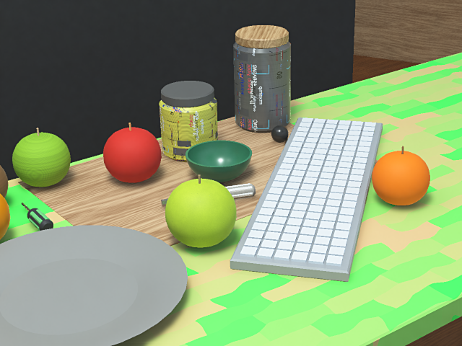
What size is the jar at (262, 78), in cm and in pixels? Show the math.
Real span ~ 16.1 cm
Opposite edges: (262, 25), (262, 132)
Apparent span = 132 - 25 = 107 px
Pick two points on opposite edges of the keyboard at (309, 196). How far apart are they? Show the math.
Real span ~ 13.4 cm
Opposite edges: (265, 187), (364, 209)
Apparent span = sqrt((364 - 265)**2 + (209 - 187)**2) = 101 px
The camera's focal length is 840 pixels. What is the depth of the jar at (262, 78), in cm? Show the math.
Depth = focal length * real span / apparent span = 840 * 16.1 / 107 = 126.4 cm
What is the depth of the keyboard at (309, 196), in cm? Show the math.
Depth = focal length * real span / apparent span = 840 * 13.4 / 101 = 111.4 cm
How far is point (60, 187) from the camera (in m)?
1.126
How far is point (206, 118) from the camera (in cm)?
116.5
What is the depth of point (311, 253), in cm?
92.2
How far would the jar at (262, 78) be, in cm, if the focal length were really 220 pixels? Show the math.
Depth = focal length * real span / apparent span = 220 * 16.1 / 107 = 33.1 cm
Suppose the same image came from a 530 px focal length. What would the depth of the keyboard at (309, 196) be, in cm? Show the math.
Depth = focal length * real span / apparent span = 530 * 13.4 / 101 = 70.3 cm
